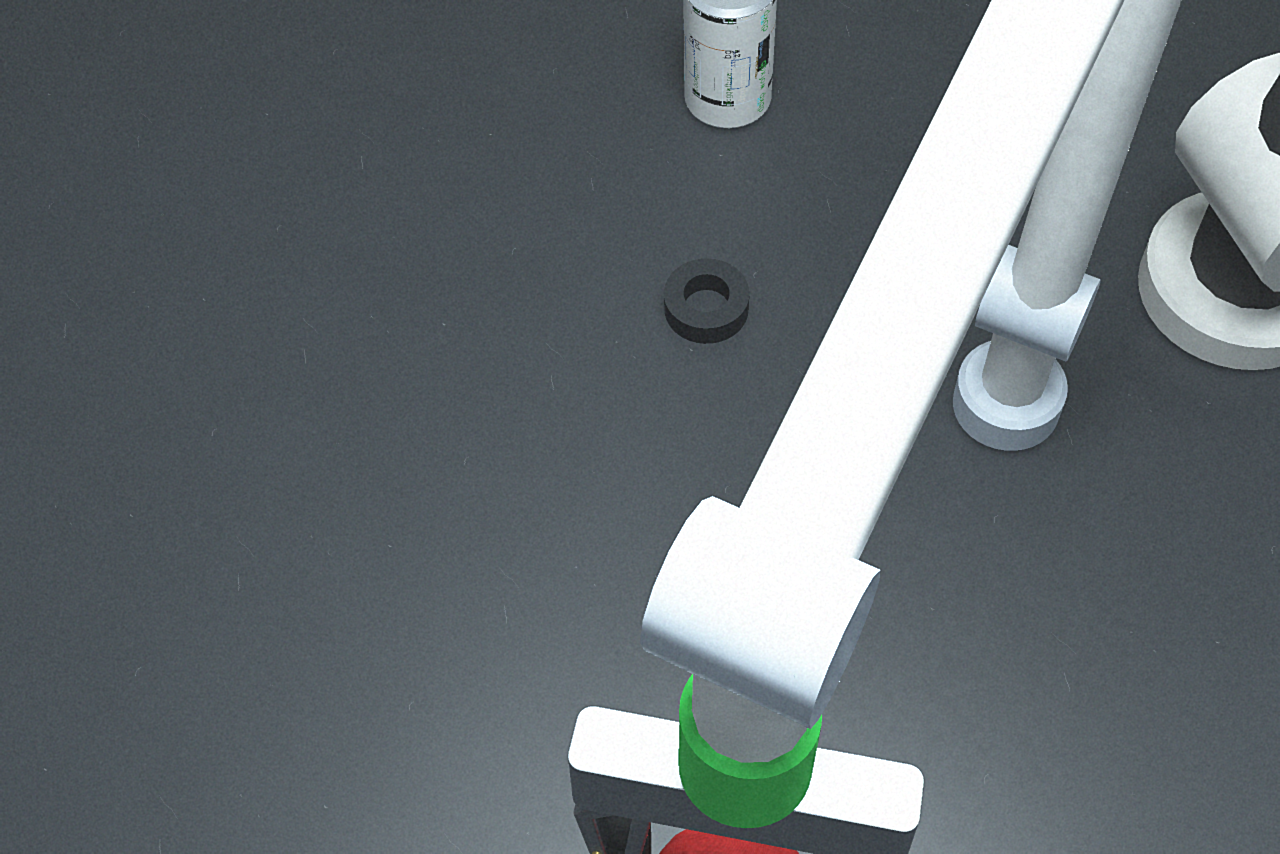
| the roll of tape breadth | 6 centimetres |
